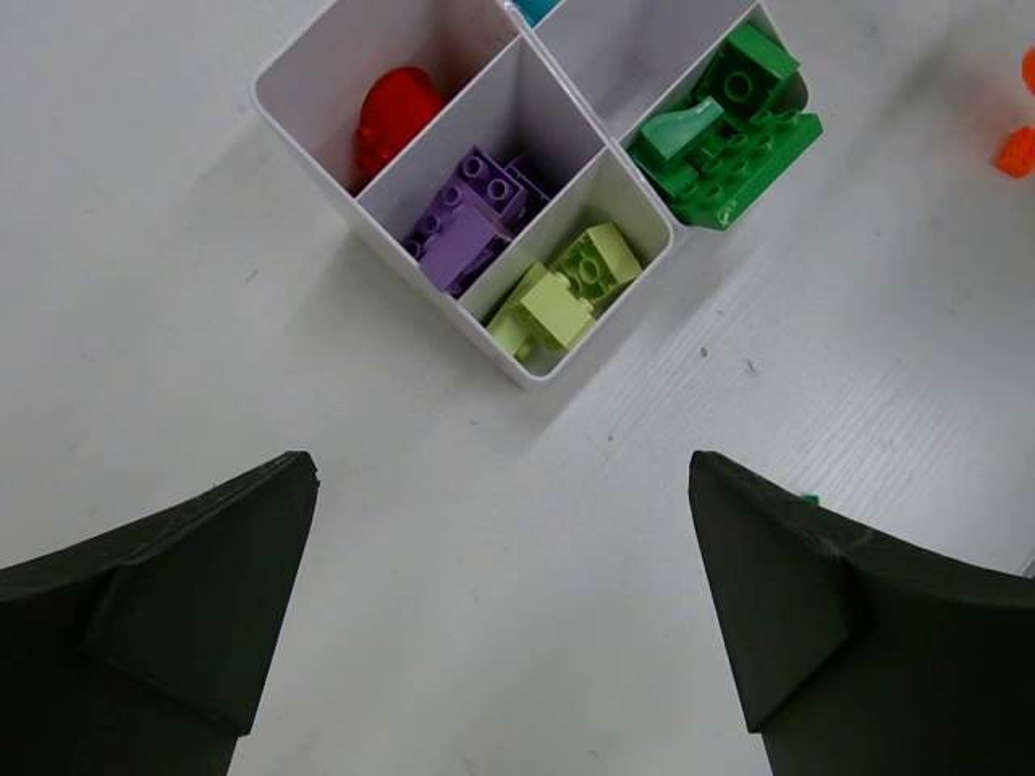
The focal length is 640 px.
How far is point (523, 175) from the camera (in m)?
0.308
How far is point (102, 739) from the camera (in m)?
0.077
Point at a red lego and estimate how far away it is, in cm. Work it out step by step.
Position in the image: (400, 105)
Opposite edges: (356, 149), (428, 77)
Size in the image = sqrt((428 - 356)**2 + (149 - 77)**2) = 102 px
Physical size ~ 4.5 cm
Distance from the camera = focal length * physical size / size in the image = 640 * 4.5 / 102 = 28.2 cm
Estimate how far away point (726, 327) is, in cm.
35.1
